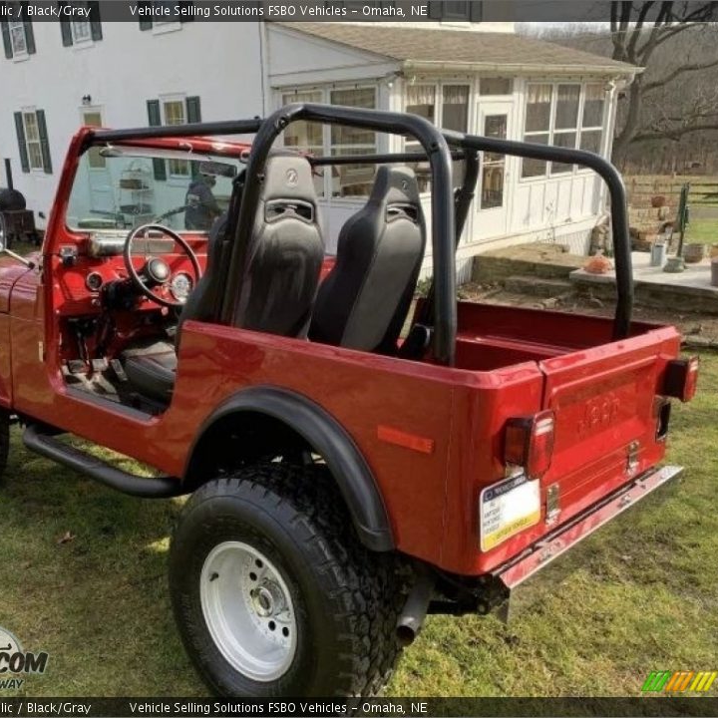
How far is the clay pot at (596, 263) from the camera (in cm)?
862.5
